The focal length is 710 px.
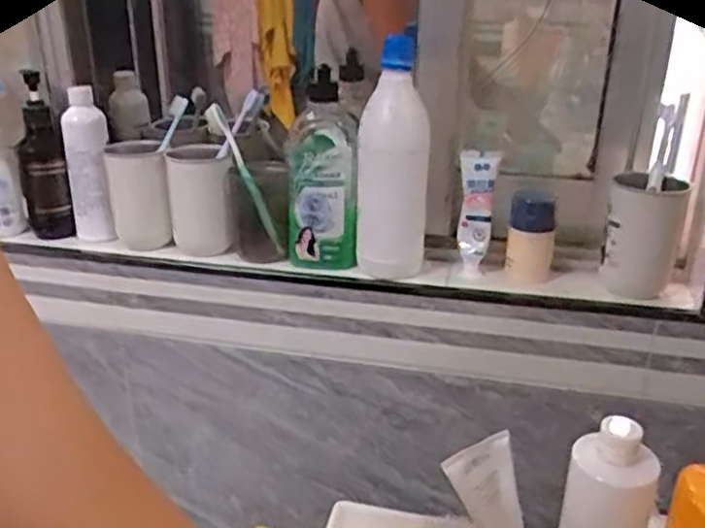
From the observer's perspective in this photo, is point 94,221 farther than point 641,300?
Yes

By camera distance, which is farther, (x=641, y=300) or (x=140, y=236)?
(x=140, y=236)

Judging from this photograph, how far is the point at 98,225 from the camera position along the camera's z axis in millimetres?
869

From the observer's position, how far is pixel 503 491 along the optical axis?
1.909 ft

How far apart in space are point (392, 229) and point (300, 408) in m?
0.256

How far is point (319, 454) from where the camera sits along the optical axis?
0.901 meters

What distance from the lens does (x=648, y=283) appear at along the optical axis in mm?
796

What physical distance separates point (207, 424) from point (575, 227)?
0.527 metres

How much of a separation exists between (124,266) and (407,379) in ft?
1.206

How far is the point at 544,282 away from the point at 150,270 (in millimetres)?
465

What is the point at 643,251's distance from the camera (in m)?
0.772

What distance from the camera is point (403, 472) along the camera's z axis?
2.876 feet

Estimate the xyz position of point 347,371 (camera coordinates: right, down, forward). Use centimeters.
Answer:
(-0.6, 12.6, 83.9)

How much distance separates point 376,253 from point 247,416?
0.908ft

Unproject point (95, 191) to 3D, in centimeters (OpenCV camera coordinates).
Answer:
(-31.0, -8.7, 85.9)

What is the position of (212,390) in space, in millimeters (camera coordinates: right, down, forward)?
(-177, 160, 898)

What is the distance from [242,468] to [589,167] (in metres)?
0.581

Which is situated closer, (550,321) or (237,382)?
(550,321)

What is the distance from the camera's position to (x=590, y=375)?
796mm

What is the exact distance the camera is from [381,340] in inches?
32.18

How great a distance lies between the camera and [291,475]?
3.020ft
